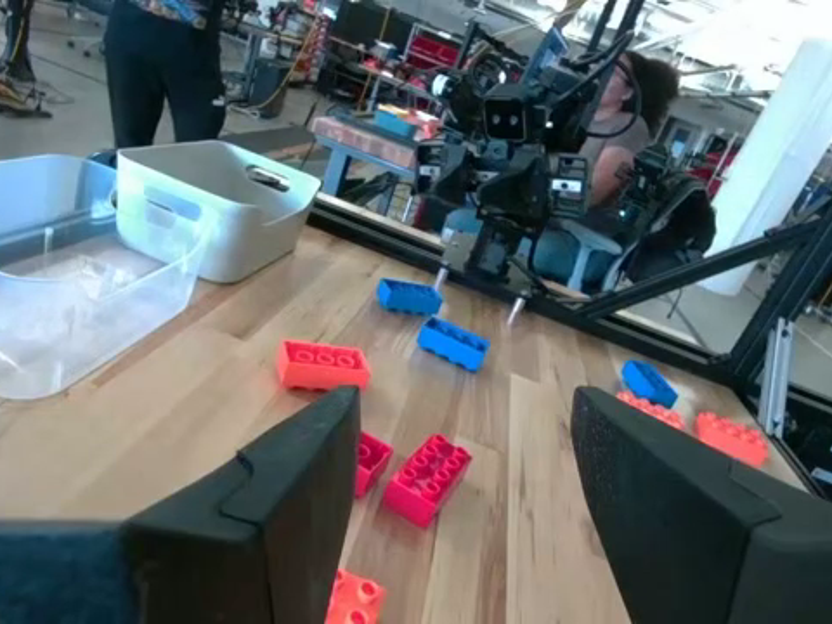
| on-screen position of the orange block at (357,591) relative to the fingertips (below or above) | Below |
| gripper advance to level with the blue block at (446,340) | 40 cm |
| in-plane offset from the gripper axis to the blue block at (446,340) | 1 cm right, 15 cm down |
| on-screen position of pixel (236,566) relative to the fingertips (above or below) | Below |
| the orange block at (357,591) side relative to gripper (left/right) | Left |
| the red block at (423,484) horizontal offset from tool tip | 1 cm left |
